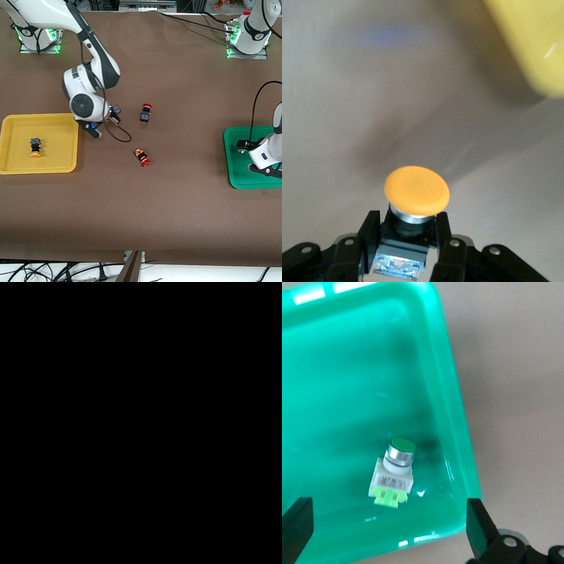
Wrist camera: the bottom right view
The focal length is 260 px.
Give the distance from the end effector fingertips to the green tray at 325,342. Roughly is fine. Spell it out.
fifteen centimetres

